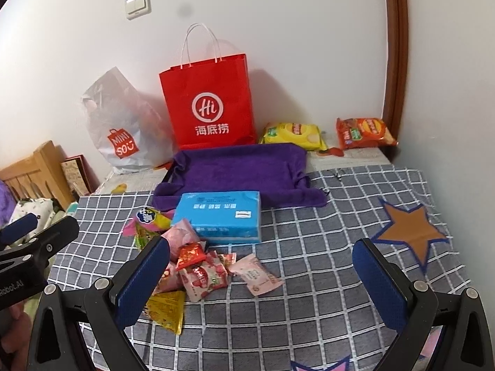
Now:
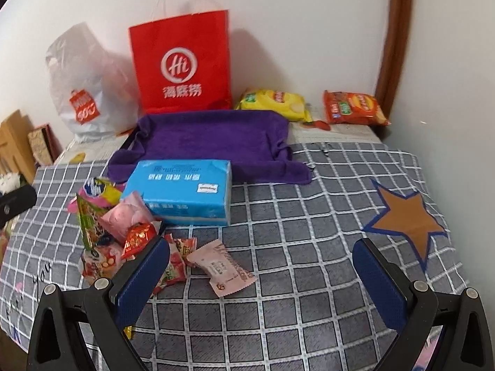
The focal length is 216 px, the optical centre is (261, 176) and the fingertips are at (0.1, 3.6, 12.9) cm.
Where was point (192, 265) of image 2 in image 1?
[233, 274]
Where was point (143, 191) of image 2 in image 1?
[191, 218]
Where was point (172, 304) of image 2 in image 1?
[217, 304]
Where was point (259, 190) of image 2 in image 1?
[283, 213]
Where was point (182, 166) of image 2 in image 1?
[221, 197]
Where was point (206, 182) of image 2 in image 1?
[242, 209]
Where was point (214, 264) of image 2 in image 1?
[250, 272]
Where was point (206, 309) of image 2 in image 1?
[244, 306]
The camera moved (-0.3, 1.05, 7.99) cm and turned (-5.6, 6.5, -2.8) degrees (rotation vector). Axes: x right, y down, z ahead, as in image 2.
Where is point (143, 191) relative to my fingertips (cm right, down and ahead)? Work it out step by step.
In image 1: (191, 218)
Lens distortion: too large to triangulate
Depth: about 26.2 cm
Right of the camera: about -16.1 cm
Down from the camera: about 2.1 cm
From the fingertips = (right, down, depth) - fingertips = (-16.1, 2.1, 26.2) - (0.1, 3.6, 12.9) = (-16.2, -1.5, 13.3) cm
Between the fingers? no
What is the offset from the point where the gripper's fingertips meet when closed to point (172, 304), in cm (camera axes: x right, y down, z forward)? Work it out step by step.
In image 1: (217, 304)
Lens distortion: too large to triangulate
Depth: about 20.1 cm
Right of the camera: about -10.2 cm
Down from the camera: about 14.8 cm
From the fingertips = (right, down, depth) - fingertips = (-10.2, 14.8, 20.1) - (0.1, 3.6, 12.9) = (-10.3, 11.2, 7.2) cm
Between the fingers? no
